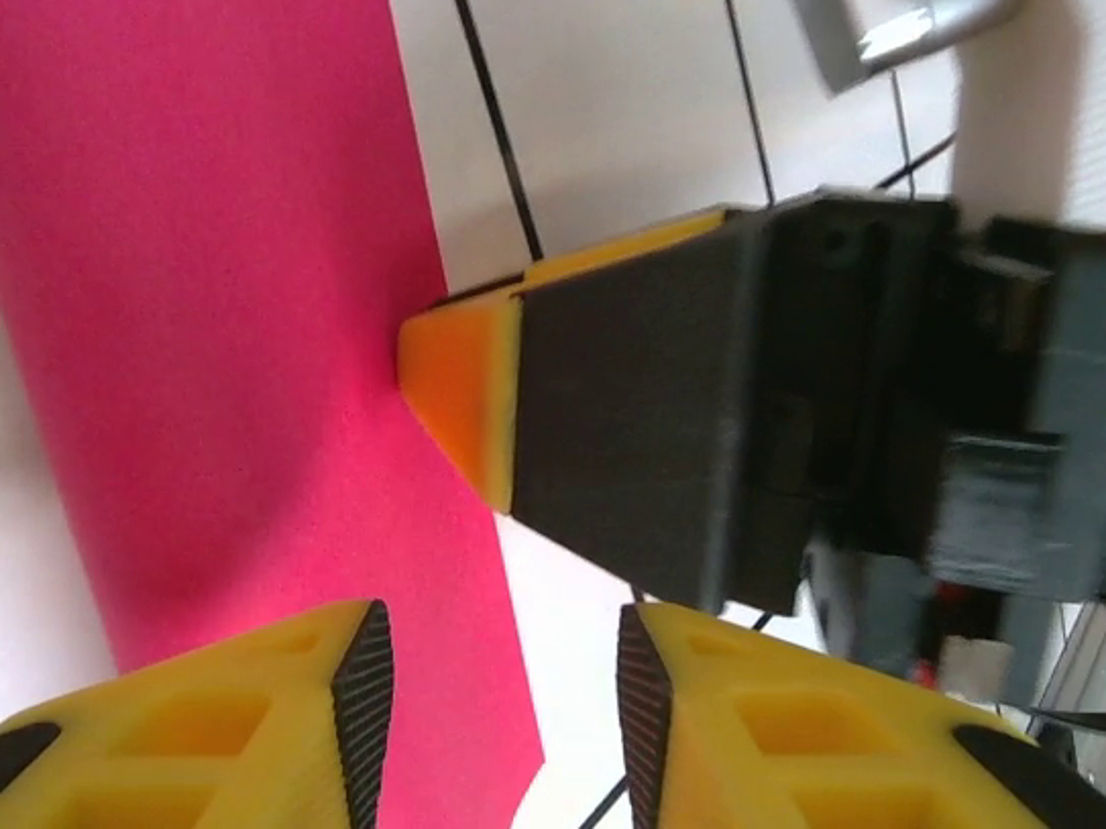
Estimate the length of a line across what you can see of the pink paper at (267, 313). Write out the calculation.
True size ≈ 7.7 cm
Opposite edges: (27, 386), (439, 262)
Size in pixels = √((439 − 27)² + (386 − 262)²) = 430 px
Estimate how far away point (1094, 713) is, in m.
0.463
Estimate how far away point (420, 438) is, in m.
0.161
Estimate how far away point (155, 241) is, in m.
0.126
